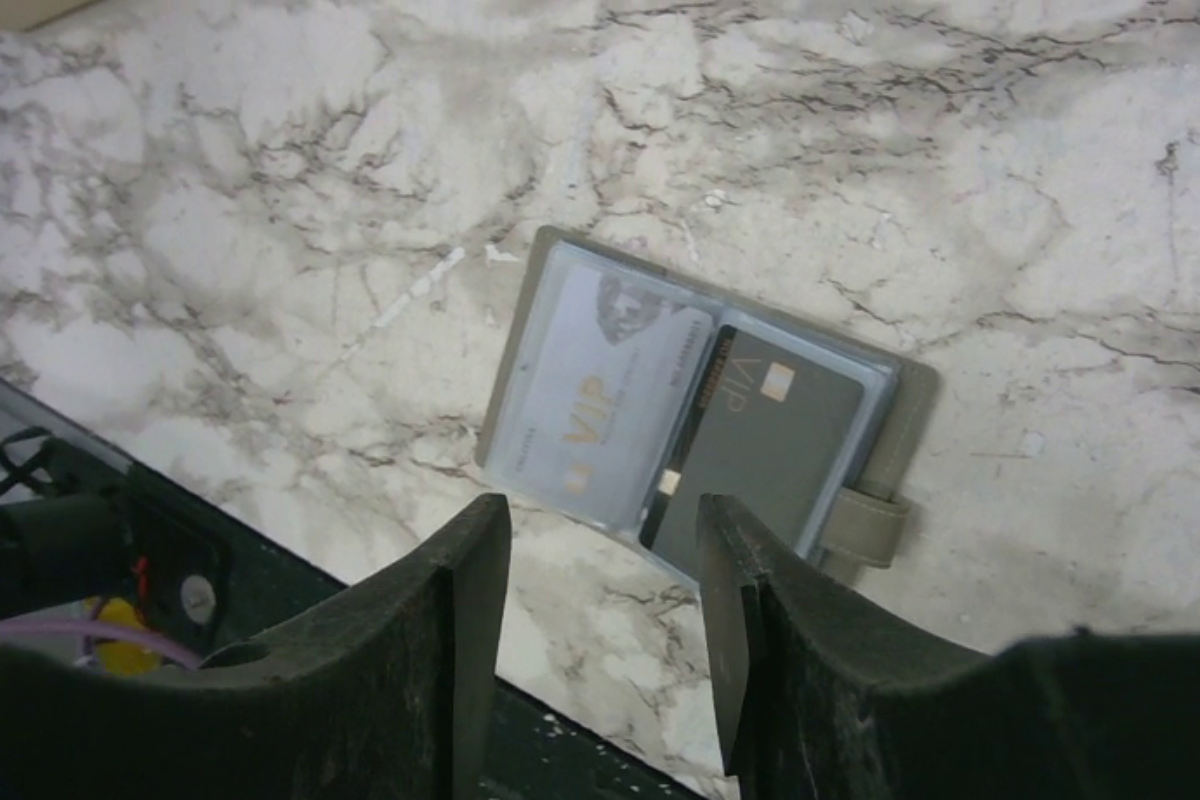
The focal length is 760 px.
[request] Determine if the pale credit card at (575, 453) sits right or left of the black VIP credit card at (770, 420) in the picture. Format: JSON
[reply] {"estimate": "left"}
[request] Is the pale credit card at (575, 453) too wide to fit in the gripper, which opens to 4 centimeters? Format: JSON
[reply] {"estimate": true}
